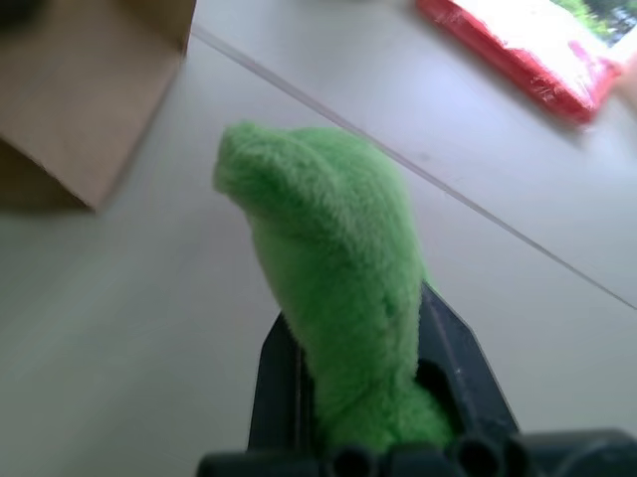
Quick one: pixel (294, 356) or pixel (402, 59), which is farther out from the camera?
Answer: pixel (402, 59)
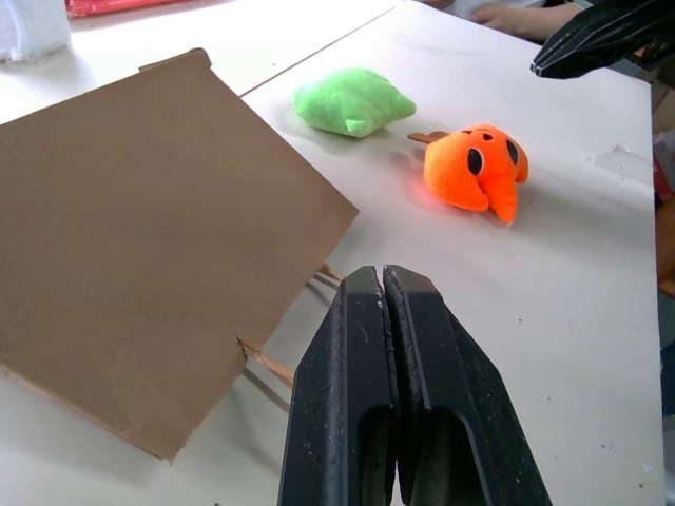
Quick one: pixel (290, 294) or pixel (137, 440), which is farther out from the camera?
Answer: pixel (290, 294)
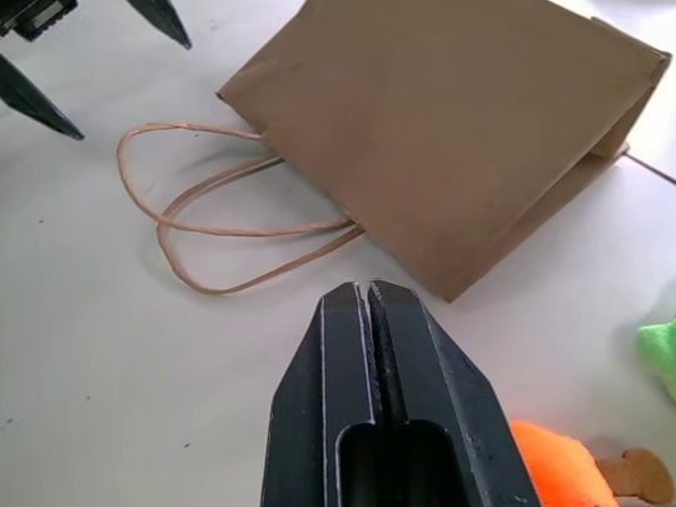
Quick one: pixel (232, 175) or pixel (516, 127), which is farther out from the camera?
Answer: pixel (232, 175)
